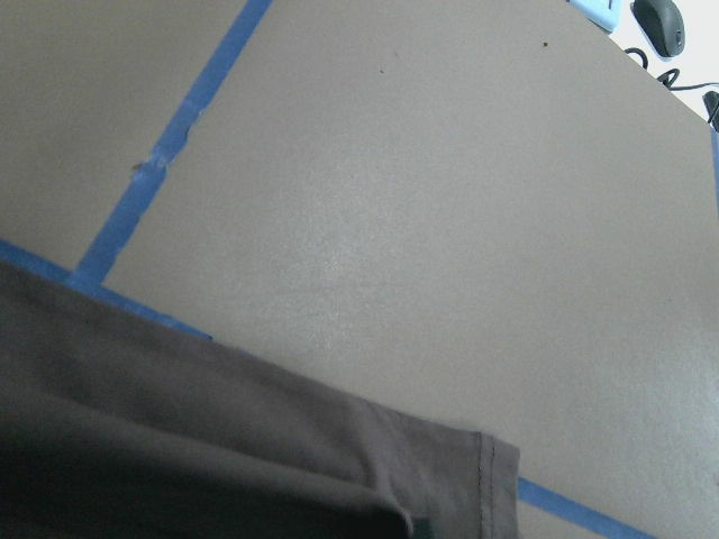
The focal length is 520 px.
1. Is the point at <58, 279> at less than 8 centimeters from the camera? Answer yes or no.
no
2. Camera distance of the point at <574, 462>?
about 26.4 centimeters
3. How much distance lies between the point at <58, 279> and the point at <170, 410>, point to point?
about 5.8 centimeters
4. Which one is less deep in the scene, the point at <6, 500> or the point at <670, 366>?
the point at <6, 500>
